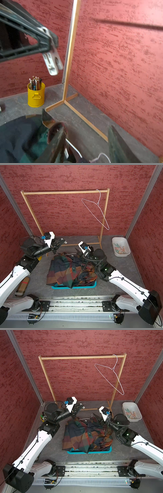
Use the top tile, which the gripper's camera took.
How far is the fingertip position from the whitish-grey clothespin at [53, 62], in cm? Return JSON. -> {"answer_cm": 8.8}
